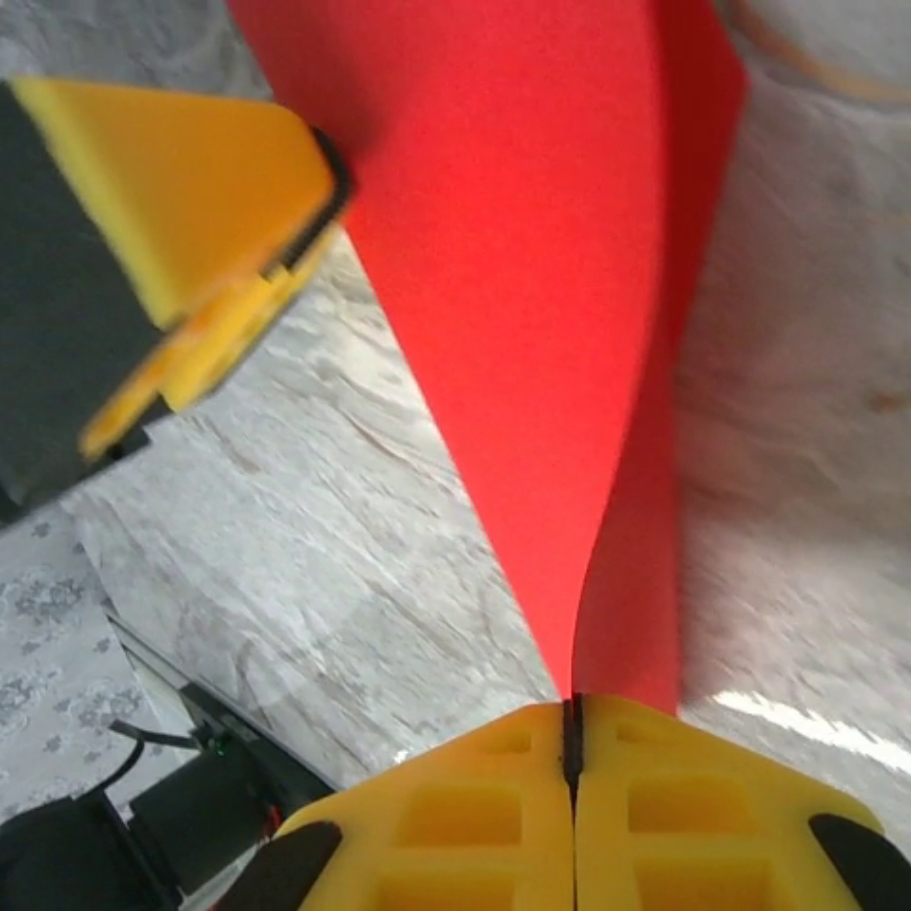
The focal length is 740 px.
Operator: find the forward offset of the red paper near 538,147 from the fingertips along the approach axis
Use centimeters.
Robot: 4.8 centimeters
